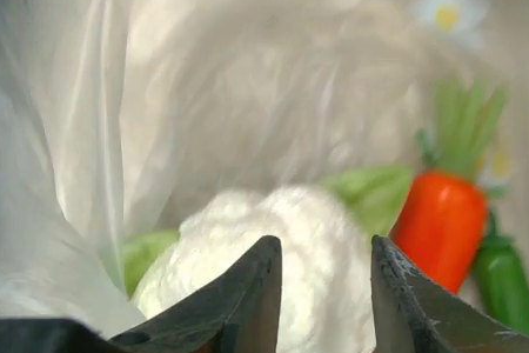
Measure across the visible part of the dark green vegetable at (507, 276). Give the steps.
Physical span: about 2.6 cm
Opposite edges: (478, 289), (524, 270)
Span in the image = sqrt((524 - 478)^2 + (289 - 270)^2) = 50 px
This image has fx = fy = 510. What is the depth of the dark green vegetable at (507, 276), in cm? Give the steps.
Distance = focal length * physical span / span in the image = 510 * 2.6 / 50 = 26.5 cm
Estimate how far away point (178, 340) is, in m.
0.07
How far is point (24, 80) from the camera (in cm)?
28.2
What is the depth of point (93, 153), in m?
0.28
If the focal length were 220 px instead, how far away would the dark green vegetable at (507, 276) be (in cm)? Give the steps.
Distance = focal length * physical span / span in the image = 220 * 2.6 / 50 = 11.4 cm
